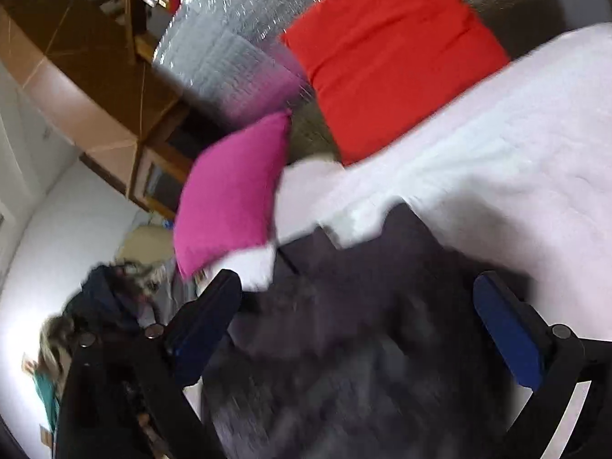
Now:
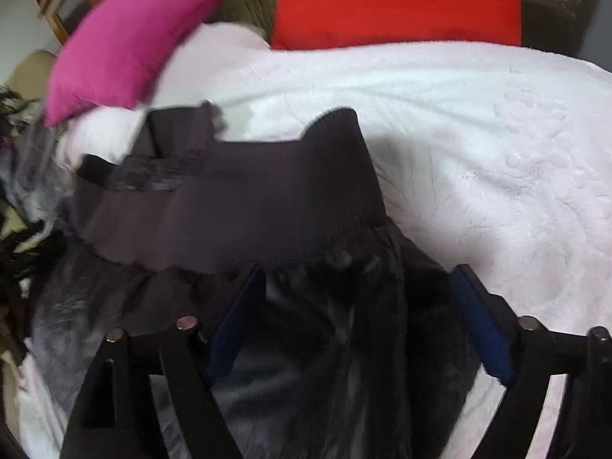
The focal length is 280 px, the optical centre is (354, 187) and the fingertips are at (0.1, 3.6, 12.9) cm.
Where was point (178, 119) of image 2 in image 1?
[302, 244]
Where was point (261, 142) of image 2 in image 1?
[364, 241]
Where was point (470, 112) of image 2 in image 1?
[487, 150]
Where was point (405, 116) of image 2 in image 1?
[448, 178]
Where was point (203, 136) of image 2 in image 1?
[326, 249]
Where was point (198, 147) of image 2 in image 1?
[325, 258]
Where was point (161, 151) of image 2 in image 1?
[298, 270]
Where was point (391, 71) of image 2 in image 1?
[429, 148]
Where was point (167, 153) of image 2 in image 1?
[304, 270]
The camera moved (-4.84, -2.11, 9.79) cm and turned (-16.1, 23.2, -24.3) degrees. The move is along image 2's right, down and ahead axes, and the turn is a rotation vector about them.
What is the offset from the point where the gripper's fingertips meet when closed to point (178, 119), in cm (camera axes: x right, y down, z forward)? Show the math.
Match in image 1: (302, 244)
Lens distortion: too large to triangulate
Estimated depth ≈ 25.7 cm
Right of the camera ≈ -19.4 cm
Down from the camera ≈ -7.5 cm
Offset = (right, down, depth) − fingertips = (-19.4, -7.5, 25.7) − (0.1, 3.6, 12.9) = (-19.5, -11.1, 12.8) cm
Between the fingers? no
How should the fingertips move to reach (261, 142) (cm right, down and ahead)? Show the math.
Match in image 1: (364, 241)
Lens distortion: too large to triangulate
Estimated depth ≈ 22.1 cm
Right of the camera ≈ -7.7 cm
Down from the camera ≈ -3.7 cm
Offset = (right, down, depth) − fingertips = (-7.7, -3.7, 22.1) − (0.1, 3.6, 12.9) = (-7.8, -7.3, 9.2) cm
Between the fingers? no
